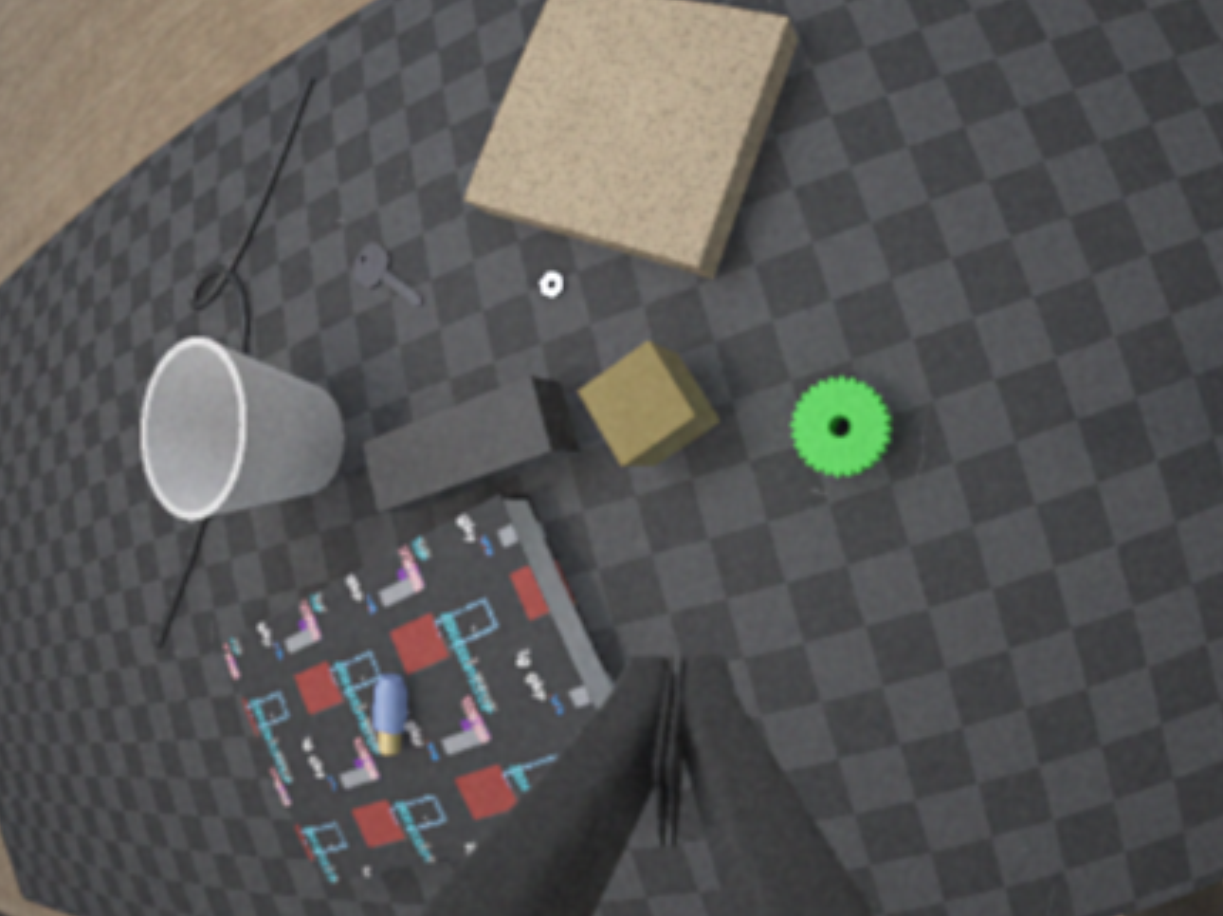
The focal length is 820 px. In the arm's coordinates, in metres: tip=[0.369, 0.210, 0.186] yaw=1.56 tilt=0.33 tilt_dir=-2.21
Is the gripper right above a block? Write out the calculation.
Block: pixel (649, 405)
Where the gripper would land: (832, 569)
Gap right in the image ≈ -0.068 m
Gap up in the image ≈ 0.071 m
Image right, in the arm's axes = (cos(yaw), sin(yaw)) = (cos(1.56), sin(1.56)) = (0.011, 1.000)
Image up, in the arm's axes = (-sin(yaw), cos(yaw)) = (-1.000, 0.011)
Move = gap right × image right + gap up × image up = -0.068 × (0.011, 1.000) + 0.071 × (-1.000, 0.011) = (-0.072, -0.067) m
Target = tip + move = (0.369, 0.210) + (-0.072, -0.067) = (0.297, 0.143) m
Length of the move = √((-0.072)² + (-0.067)²) = 0.098 m
Lined up (within 0.02 m)? 0.098 ≥ 0.02, so no
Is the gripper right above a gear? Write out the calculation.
Gear: pixel (826, 413)
Where the gripper would land: (832, 569)
Gap right in the image ≈ 0.002 m
Gap up in the image ≈ 0.066 m
Image right, in the arm's axes = (cos(yaw), sin(yaw)) = (cos(1.56), sin(1.56)) = (0.011, 1.000)
Image up, in the arm's axes = (-sin(yaw), cos(yaw)) = (-1.000, 0.011)
Move = gap right × image right + gap up × image up = 0.002 × (0.011, 1.000) + 0.066 × (-1.000, 0.011) = (-0.066, 0.003) m
Target = tip + move = (0.369, 0.210) + (-0.066, 0.003) = (0.303, 0.213) m
Length of the move = √((-0.066)² + 0.003²) = 0.066 m
Lined up (within 0.02 m)? 0.066 ≥ 0.02, so no
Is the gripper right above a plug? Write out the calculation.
Plug: pixel (391, 712)
Where the gripper would land: (832, 569)
Gap right in the image ≈ -0.204 m
Gap up in the image ≈ -0.073 m
Image right, in the arm's axes = (cos(yaw), sin(yaw)) = (cos(1.56), sin(1.56)) = (0.011, 1.000)
Image up, in the arm's axes = (-sin(yaw), cos(yaw)) = (-1.000, 0.011)
Move = gap right × image right + gap up × image up = -0.204 × (0.011, 1.000) + (-0.073) × (-1.000, 0.011) = (0.071, -0.205) m
Target = tip + move = (0.369, 0.210) + (0.071, -0.205) = (0.440, 0.005) m
Length of the move = √(0.071² + (-0.205)²) = 0.217 m
Lined up (within 0.02 m)? 0.217 ≥ 0.02, so no
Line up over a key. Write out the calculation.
Key: pixel (376, 271)
Where the gripper would land: (832, 569)
Gap right in the image ≈ -0.245 m
Gap up in the image ≈ 0.154 m
Image right, in the arm's axes = (cos(yaw), sin(yaw)) = (cos(1.56), sin(1.56)) = (0.011, 1.000)
Image up, in the arm's axes = (-sin(yaw), cos(yaw)) = (-1.000, 0.011)
Move = gap right × image right + gap up × image up = -0.245 × (0.011, 1.000) + 0.154 × (-1.000, 0.011) = (-0.157, -0.243) m
Target = tip + move = (0.369, 0.210) + (-0.157, -0.243) = (0.212, -0.033) m
Length of the move = √((-0.157)² + (-0.243)²) = 0.289 m
Lined up to begin with (within 0.02 m)? 0.289 ≥ 0.02, so no
